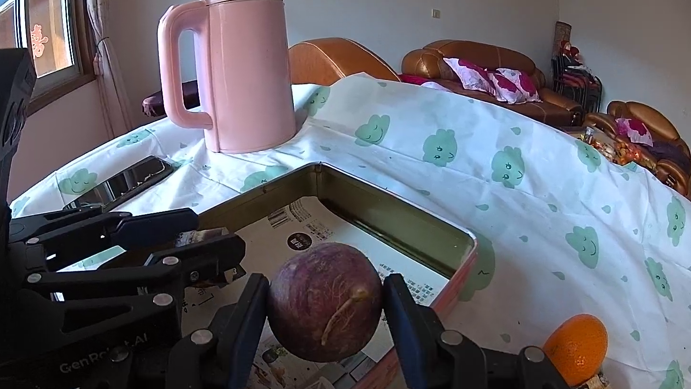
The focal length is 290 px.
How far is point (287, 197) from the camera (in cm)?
24.3
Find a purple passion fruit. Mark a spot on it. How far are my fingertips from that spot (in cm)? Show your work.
Where the fingertips would meet: at (326, 285), depth ≈ 12.9 cm
Purple passion fruit: at (325, 300), depth ≈ 9.5 cm
Forward = object depth − fingertip depth = 9.5 − 12.9 = -3.4 cm
Right of the fingertips ≈ -0.1 cm
Down from the fingertips ≈ -0.4 cm
Distance = √(forward² + right² + down²) = √((-3.4)² + (-0.1)² + (-0.4)²) = 3.4 cm
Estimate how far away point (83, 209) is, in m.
0.13
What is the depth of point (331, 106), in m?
0.43
